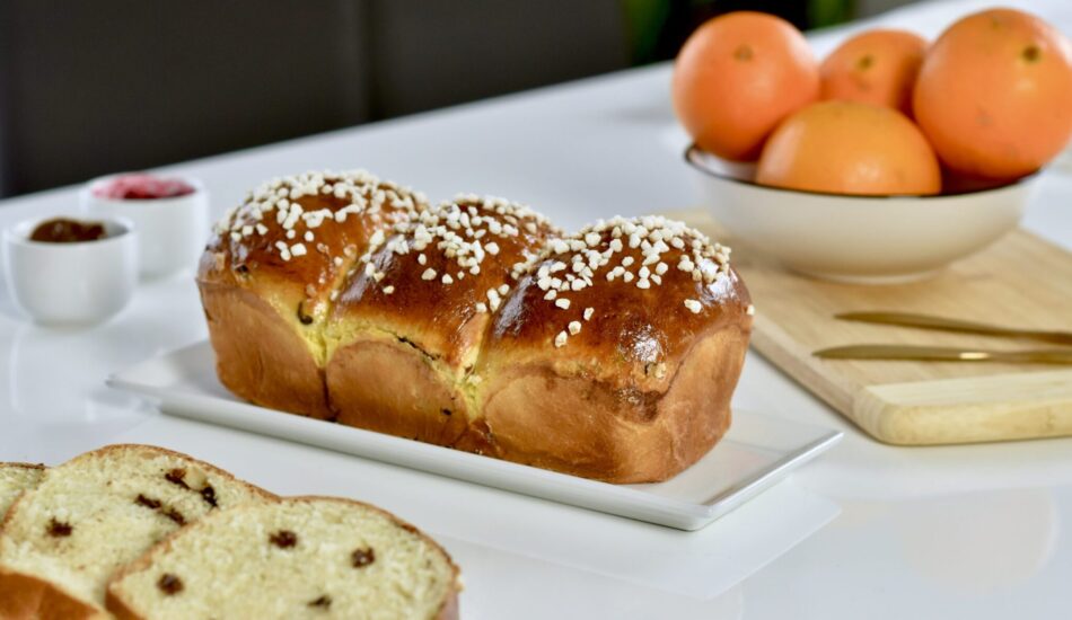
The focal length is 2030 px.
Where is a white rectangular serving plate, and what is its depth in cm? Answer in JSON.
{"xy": [650, 504], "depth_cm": 85.3}
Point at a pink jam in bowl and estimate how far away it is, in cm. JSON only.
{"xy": [142, 187], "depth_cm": 115.8}
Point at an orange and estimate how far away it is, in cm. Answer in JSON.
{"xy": [849, 151], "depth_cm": 105.8}
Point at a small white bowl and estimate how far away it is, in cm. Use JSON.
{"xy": [858, 223], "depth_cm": 107.0}
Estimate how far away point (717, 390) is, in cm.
90.7
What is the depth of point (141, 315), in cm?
110.1
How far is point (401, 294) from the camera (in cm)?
91.0
